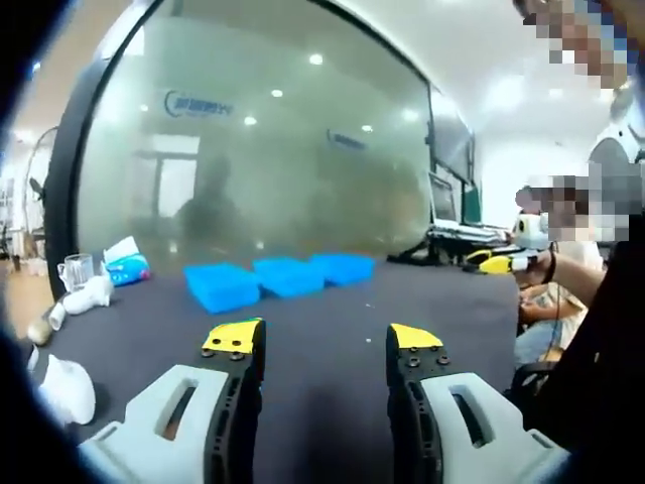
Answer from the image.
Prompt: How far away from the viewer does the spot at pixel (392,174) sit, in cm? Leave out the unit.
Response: 112.0

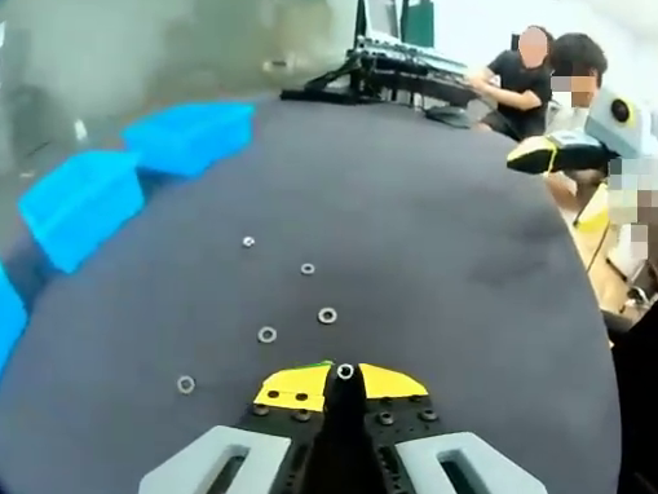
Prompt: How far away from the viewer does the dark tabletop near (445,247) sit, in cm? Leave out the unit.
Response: 19.2

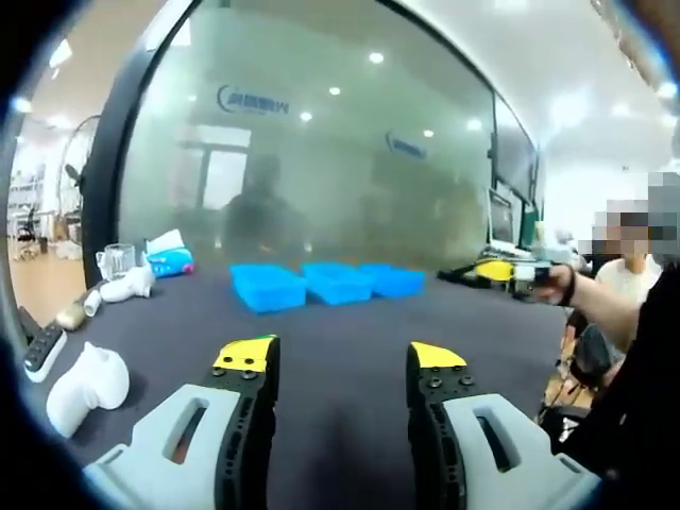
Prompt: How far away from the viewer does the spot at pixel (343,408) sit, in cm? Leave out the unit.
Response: 18.9

